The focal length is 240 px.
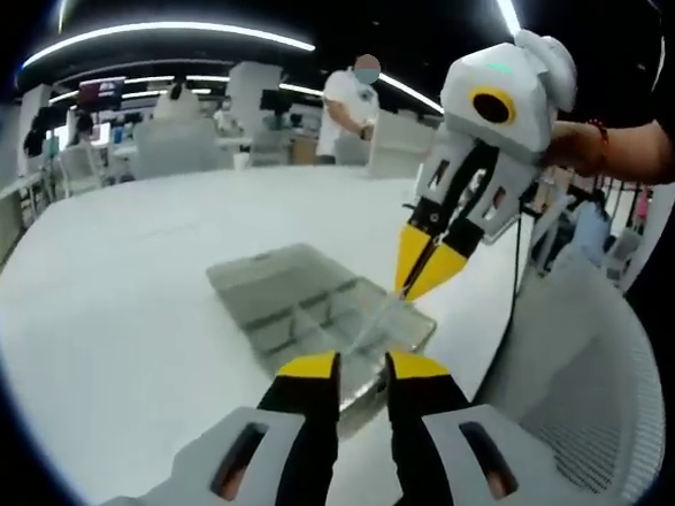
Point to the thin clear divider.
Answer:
(385, 315)

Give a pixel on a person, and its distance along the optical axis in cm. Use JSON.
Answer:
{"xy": [351, 106], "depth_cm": 139.3}

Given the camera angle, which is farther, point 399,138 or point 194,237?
point 399,138

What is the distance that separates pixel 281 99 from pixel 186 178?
3.266 m

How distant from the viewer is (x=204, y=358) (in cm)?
21.3

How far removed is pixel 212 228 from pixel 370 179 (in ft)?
2.932

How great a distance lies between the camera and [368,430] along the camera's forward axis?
17.4 cm

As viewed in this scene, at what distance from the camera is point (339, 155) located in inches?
59.84

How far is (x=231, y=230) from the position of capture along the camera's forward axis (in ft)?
1.570

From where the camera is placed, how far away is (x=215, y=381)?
7.61 inches

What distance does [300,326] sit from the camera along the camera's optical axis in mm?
245

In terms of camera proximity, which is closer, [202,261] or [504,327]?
[504,327]

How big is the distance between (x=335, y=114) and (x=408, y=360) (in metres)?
1.556

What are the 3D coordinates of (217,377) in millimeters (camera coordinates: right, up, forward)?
(-120, -122, 198)

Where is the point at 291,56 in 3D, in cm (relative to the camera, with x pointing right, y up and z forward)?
(-103.8, 393.1, 371.7)

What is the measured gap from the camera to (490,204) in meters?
0.134

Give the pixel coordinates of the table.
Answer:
(130,278)

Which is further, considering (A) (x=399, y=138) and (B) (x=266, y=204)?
(A) (x=399, y=138)

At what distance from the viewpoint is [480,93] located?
91 millimetres

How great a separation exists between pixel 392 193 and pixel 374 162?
0.287 m

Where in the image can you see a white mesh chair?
[578, 370]

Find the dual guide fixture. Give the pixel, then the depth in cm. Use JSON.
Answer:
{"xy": [291, 296], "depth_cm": 27.5}
